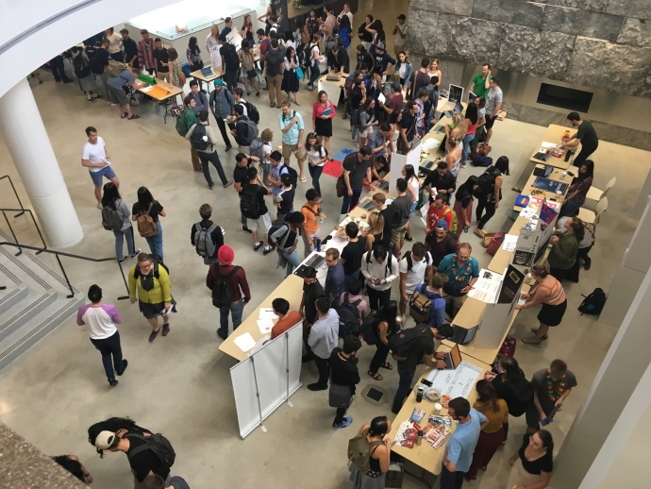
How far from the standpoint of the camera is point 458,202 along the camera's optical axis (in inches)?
333

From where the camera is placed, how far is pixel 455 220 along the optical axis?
788 cm

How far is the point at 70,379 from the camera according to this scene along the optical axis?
695cm

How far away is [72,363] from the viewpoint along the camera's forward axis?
23.4ft

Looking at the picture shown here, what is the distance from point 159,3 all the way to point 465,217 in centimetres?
575

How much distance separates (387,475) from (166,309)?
3.35m

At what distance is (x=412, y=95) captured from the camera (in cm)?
1186

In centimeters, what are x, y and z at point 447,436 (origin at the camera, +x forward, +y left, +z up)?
(554, -123, -194)

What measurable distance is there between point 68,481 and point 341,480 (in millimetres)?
4348

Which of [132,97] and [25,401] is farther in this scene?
[132,97]

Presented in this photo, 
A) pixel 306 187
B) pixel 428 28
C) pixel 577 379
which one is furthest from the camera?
pixel 428 28

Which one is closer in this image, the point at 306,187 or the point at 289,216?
the point at 289,216

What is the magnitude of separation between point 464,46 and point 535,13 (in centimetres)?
165

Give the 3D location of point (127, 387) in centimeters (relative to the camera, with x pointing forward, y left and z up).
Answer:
(686, 247, -179)

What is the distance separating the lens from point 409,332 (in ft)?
19.1

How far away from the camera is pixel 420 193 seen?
912cm

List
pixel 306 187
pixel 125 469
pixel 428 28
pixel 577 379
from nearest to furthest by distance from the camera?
pixel 125 469 → pixel 577 379 → pixel 306 187 → pixel 428 28

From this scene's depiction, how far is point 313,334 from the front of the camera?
236 inches

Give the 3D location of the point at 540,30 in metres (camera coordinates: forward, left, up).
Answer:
(11.31, -4.43, 4.41)

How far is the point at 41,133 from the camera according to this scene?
7844mm

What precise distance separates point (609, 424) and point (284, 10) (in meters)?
14.5

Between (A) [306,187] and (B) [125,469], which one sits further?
(A) [306,187]

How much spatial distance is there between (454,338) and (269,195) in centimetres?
496
